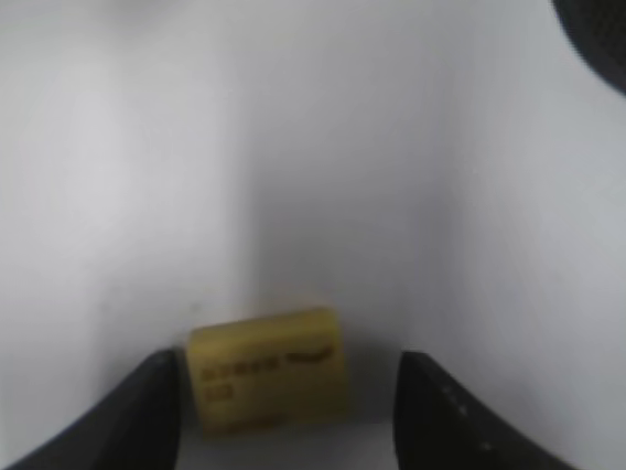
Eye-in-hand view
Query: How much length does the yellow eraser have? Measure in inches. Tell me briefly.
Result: 1.3 in.
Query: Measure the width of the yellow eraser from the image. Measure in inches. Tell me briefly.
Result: About 0.9 in.
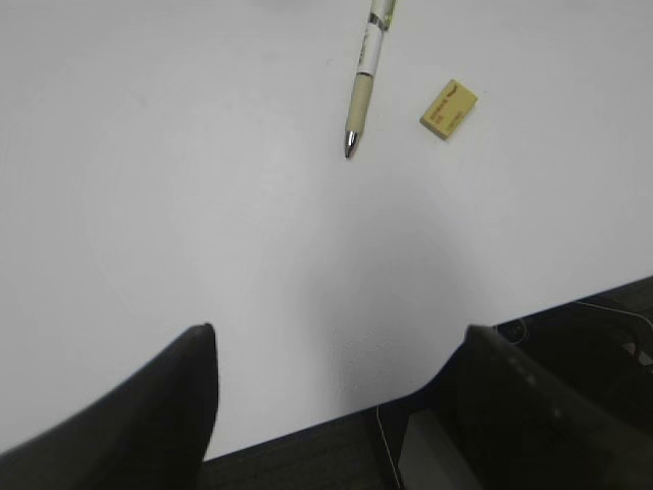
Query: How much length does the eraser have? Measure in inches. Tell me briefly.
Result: 1.3 in.
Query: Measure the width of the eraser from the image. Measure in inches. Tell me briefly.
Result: About 0.8 in.
